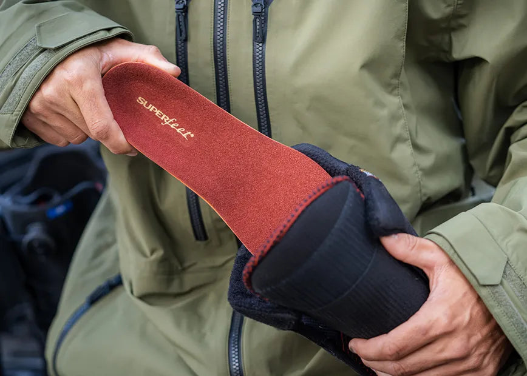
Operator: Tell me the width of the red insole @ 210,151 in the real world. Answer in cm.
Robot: ~8.3 cm.
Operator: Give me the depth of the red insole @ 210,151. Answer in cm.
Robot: ~64.9 cm.
